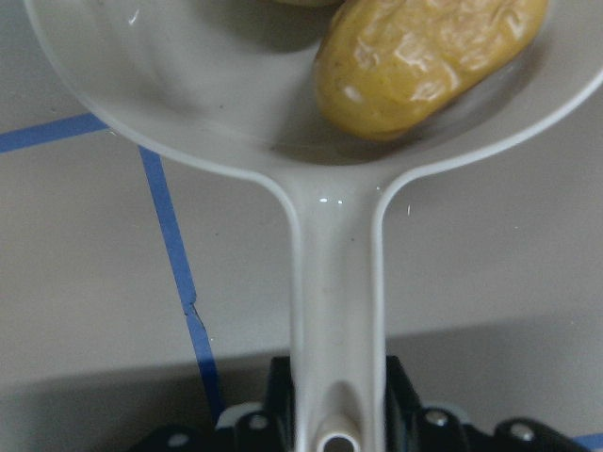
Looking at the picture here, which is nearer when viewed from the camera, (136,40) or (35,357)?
(136,40)

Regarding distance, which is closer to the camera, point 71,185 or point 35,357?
point 71,185

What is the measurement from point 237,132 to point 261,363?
13.3 cm

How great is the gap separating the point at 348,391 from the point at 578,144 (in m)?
0.179

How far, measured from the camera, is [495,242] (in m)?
0.231

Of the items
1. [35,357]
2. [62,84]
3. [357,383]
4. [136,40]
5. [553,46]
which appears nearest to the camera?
[357,383]

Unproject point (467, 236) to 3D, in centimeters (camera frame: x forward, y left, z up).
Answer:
(23.1, -8.7, -0.5)

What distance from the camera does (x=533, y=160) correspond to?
22.2cm

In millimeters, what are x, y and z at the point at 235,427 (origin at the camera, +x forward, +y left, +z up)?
(99, 15, -45)

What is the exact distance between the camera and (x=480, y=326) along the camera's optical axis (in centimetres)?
24.0

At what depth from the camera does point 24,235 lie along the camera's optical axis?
0.804ft

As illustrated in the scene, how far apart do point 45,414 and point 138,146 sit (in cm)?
17.6

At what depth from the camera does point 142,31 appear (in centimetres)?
18.7

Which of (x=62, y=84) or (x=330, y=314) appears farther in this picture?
(x=62, y=84)

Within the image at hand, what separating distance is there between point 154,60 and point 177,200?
2.95 inches

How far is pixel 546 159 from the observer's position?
0.222 metres

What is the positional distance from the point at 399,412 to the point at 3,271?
24.2 centimetres

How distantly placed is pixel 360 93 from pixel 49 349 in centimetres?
23.5

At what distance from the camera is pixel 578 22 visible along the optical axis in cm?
14.8

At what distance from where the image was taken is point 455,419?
0.325 ft

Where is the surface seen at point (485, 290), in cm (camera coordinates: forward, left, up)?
(23.6, -9.9, -3.4)

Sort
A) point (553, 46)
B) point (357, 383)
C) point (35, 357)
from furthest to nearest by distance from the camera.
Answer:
point (35, 357) > point (553, 46) > point (357, 383)

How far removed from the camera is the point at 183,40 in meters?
0.193
